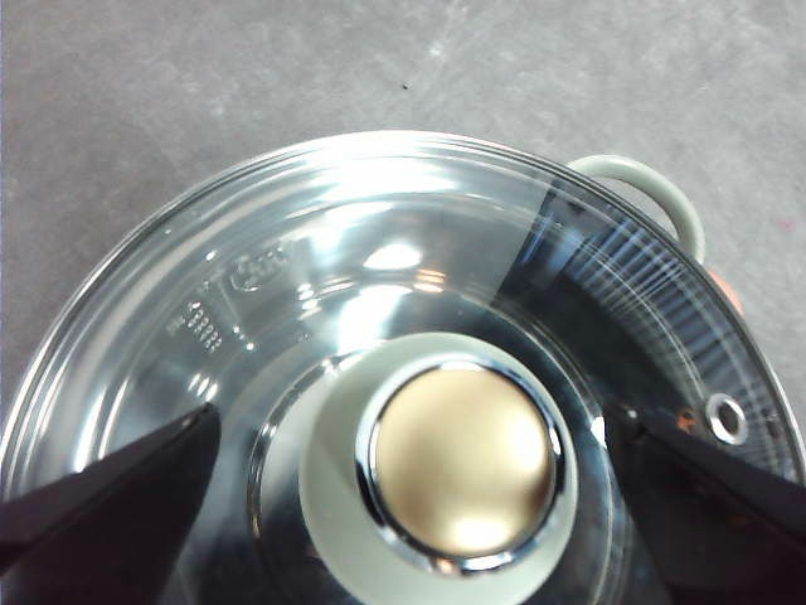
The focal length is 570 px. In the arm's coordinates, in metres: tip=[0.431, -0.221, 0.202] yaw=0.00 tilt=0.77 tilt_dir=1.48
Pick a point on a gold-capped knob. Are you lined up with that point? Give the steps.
Gold-capped knob: at (460, 460)
Where the gripper would land, going straight down: (412, 418)
Gap right in the picture ≈ 0.010 m
Gap up in the picture ≈ -0.010 m
Picture right, in the arm's axes = (cos(yaw), sin(yaw)) = (cos(0.00), sin(0.00)) = (1.000, 0.000)
Picture up, in the arm's axes = (-sin(yaw), cos(yaw)) = (0.000, 1.000)
Move = gap right × picture right + gap up × picture up = 0.010 × (1.000, 0.000) + (-0.010) × (0.000, 1.000) = (0.010, -0.010) m
Target = tip + move = (0.431, -0.221) + (0.010, -0.010) = (0.441, -0.231) m
Length of the move = √(0.010² + (-0.010)²) = 0.014 m
Lined up (within 0.02 m)? 0.014 < 0.02, so yes
